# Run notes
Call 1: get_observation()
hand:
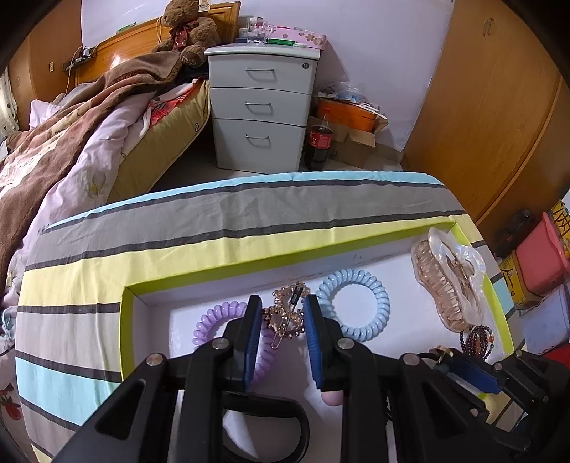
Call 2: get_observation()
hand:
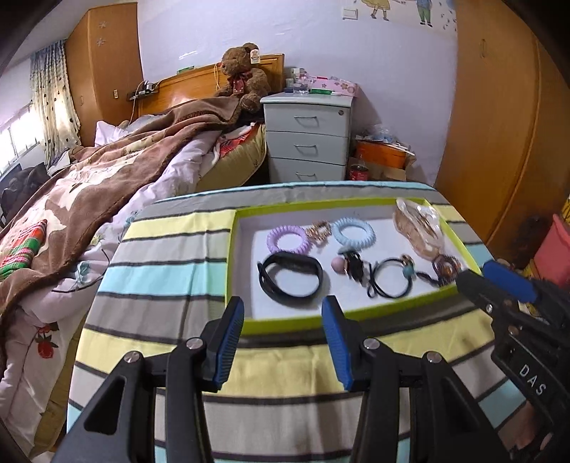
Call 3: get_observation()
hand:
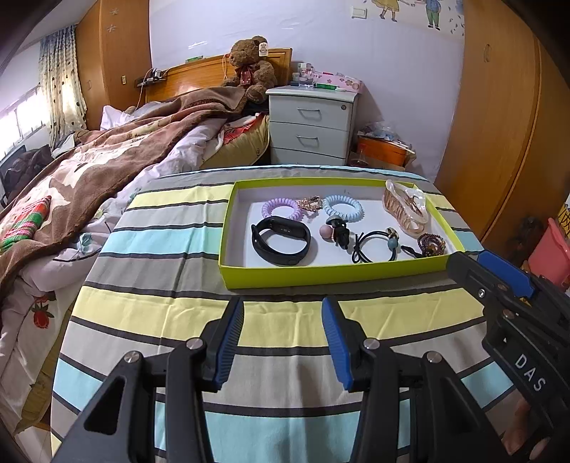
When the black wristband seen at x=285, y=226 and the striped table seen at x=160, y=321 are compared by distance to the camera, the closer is the striped table.
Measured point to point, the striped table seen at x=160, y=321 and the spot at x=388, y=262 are 22 centimetres apart.
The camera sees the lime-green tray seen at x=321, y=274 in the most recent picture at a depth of 19 centimetres.
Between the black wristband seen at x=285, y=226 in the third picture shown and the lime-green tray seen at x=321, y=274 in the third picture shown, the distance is 8 centimetres.
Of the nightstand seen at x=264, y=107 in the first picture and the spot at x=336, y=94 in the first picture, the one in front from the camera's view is the nightstand seen at x=264, y=107 in the first picture.
